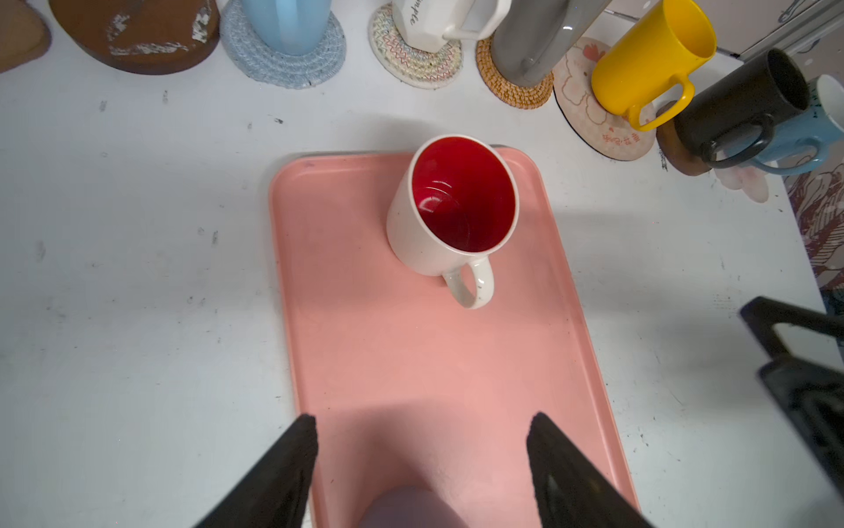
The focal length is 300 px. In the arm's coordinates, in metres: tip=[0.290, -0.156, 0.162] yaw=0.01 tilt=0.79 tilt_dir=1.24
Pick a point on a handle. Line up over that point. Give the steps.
Handle: pixel (482, 270)
Spot straight below the gripper: (356, 380)
Error right in the image ≈ 0.076 m
Error up in the image ≈ 0.071 m
Image right, in the arm's axes = (cos(yaw), sin(yaw)) = (cos(0.01), sin(0.01)) = (1.000, 0.010)
Image up, in the arm's axes = (-sin(yaw), cos(yaw)) = (-0.010, 1.000)
Move = error right × image right + error up × image up = 0.076 × (1.000, 0.010) + 0.071 × (-0.010, 1.000) = (0.075, 0.072) m
Goal = tip + move = (0.290, -0.156) + (0.075, 0.072) = (0.365, -0.084) m
Distance to move = √(0.075² + 0.072²) = 0.104 m
Lined up already (within 0.02 m)? 0.104 ≥ 0.02, so no
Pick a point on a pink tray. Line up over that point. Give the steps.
Pink tray: pixel (426, 380)
Spot straight below the gripper: (356, 380)
Error right in the image ≈ 0.058 m
Error up in the image ≈ -0.003 m
Image right, in the arm's axes = (cos(yaw), sin(yaw)) = (cos(0.01), sin(0.01)) = (1.000, 0.010)
Image up, in the arm's axes = (-sin(yaw), cos(yaw)) = (-0.010, 1.000)
Move = error right × image right + error up × image up = 0.058 × (1.000, 0.010) + (-0.003) × (-0.010, 1.000) = (0.058, -0.002) m
Goal = tip + move = (0.290, -0.156) + (0.058, -0.002) = (0.348, -0.158) m
Distance to move = √(0.058² + (-0.002)²) = 0.058 m
Lined up already (within 0.02 m)? 0.058 ≥ 0.02, so no
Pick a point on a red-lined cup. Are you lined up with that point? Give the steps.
Red-lined cup: pixel (449, 173)
Spot straight below the gripper: (356, 380)
Error right in the image ≈ 0.064 m
Error up in the image ≈ 0.151 m
Image right, in the arm's axes = (cos(yaw), sin(yaw)) = (cos(0.01), sin(0.01)) = (1.000, 0.010)
Image up, in the arm's axes = (-sin(yaw), cos(yaw)) = (-0.010, 1.000)
Move = error right × image right + error up × image up = 0.064 × (1.000, 0.010) + 0.151 × (-0.010, 1.000) = (0.062, 0.152) m
Goal = tip + move = (0.290, -0.156) + (0.062, 0.152) = (0.352, -0.004) m
Distance to move = √(0.062² + 0.152²) = 0.164 m
Lined up (within 0.02 m)? 0.164 ≥ 0.02, so no
